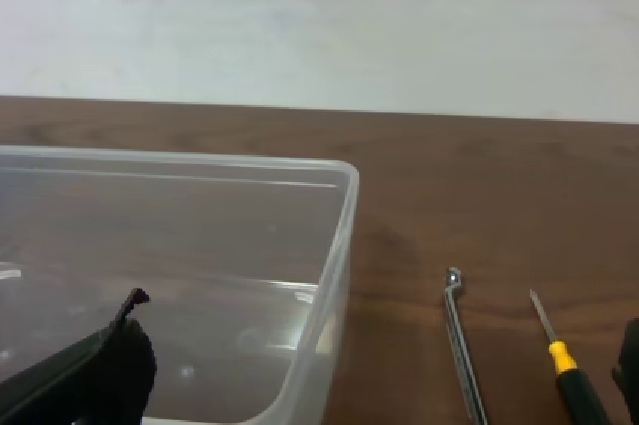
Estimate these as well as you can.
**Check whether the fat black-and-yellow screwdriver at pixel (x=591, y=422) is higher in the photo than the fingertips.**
no

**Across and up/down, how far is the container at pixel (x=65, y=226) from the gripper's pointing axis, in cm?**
23.6 centimetres left / 10.9 centimetres down

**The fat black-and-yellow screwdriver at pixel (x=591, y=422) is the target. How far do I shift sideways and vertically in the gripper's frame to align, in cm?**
10.6 centimetres right / 14.4 centimetres down

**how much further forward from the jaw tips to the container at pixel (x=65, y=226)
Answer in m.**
0.239 metres

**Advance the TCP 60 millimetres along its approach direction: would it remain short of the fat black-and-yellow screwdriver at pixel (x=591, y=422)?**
yes

